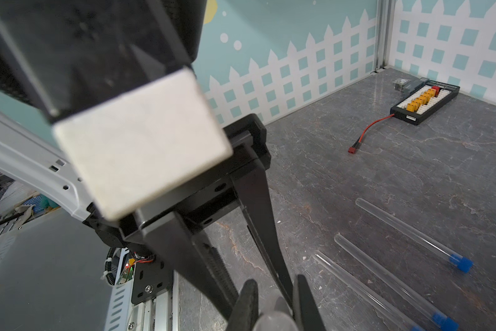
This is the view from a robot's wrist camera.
what's the forward distance to the tube at (430, 243) from the fingertips along the tool axis
I need it in cm.
about 16.9 centimeters
Which direction and how far sideways to align the fingertips with the tube at (430, 243) in cm?
right by 22.8 centimeters
